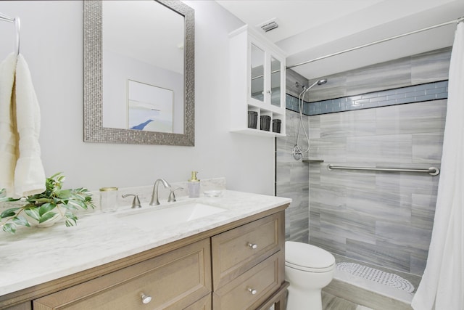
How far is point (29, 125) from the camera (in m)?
0.652
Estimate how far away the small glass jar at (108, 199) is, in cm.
106.7
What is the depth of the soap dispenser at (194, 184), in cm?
143.4
